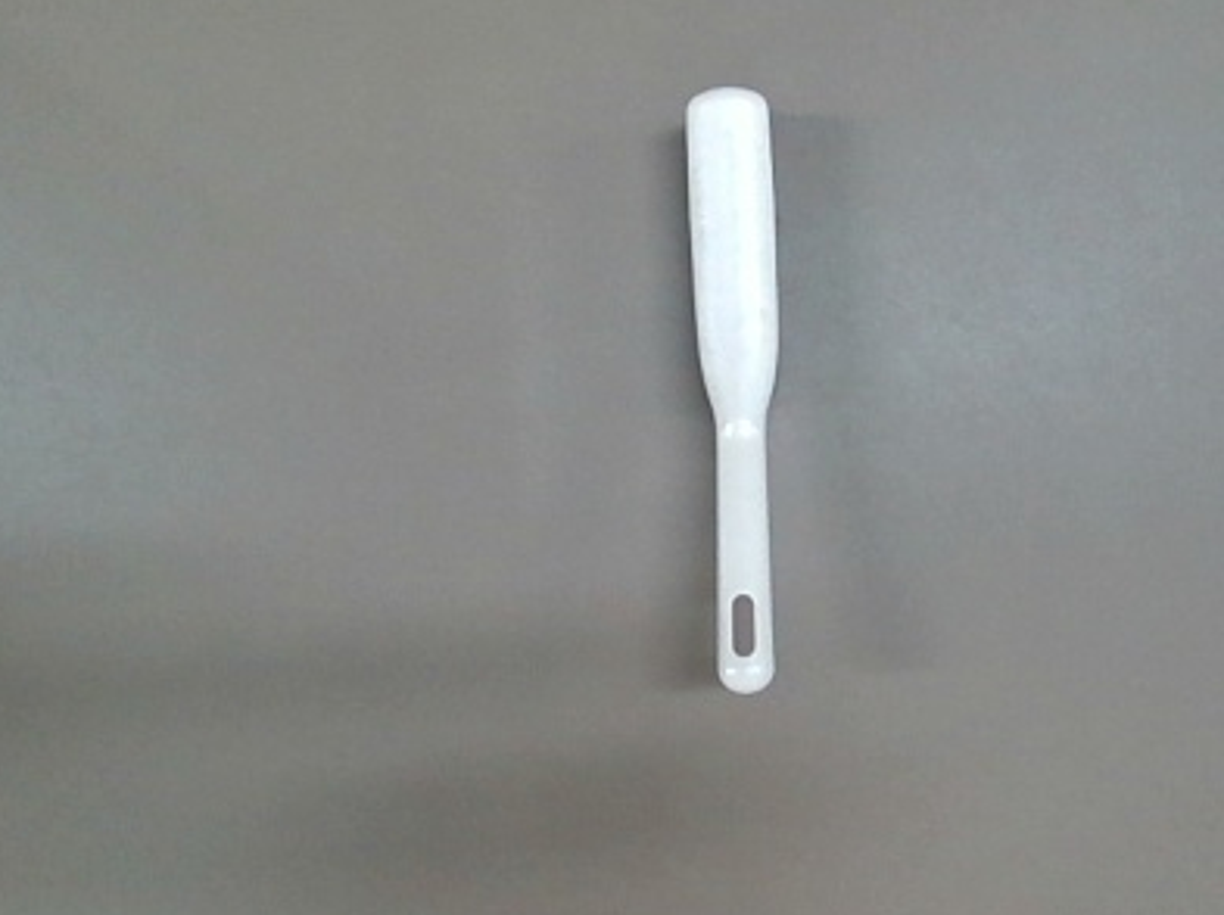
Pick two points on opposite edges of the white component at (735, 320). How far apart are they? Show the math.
Physical size ~ 27.3 cm
Endpoints: (727, 88), (749, 691)
Apparent size = sqrt((749 - 727)**2 + (691 - 88)**2) = 603 px
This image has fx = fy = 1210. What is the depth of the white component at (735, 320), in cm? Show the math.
Distance from the camera = focal length * physical size / apparent size = 1210 * 27.3 / 603 = 54.8 cm
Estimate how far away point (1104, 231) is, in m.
0.600
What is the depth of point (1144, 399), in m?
0.607
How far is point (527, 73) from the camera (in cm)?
59.5
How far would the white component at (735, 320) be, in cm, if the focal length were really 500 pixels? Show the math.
Distance from the camera = focal length * physical size / apparent size = 500 * 27.3 / 603 = 22.6 cm
